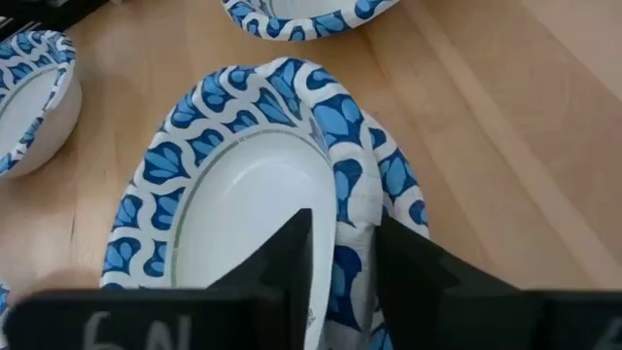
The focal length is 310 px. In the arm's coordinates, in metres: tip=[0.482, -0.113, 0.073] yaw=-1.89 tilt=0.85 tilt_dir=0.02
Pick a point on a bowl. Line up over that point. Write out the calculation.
Bowl: at (40, 84)
Going straight down, the gripper lands at: (338, 228)
Error right in the image ≈ -0.370 m
Error up in the image ≈ 0.218 m
Image right, in the arm's axes = (cos(yaw), sin(yaw)) = (cos(-1.89), sin(-1.89)) = (-0.314, -0.949)
Image up, in the arm's axes = (-sin(yaw), cos(yaw)) = (0.949, -0.314)
Move = error right * image right + error up * image up = -0.370 * (-0.314, -0.949) + 0.218 * (0.949, -0.314) = (0.323, 0.283) m
Goal = tip + move = (0.482, -0.113) + (0.323, 0.283) = (0.805, 0.170) m
Length of the move = sqrt(0.323^2 + 0.283^2) = 0.429 m
Lined up already (within 0.02 m)? 0.429 >= 0.02, so no
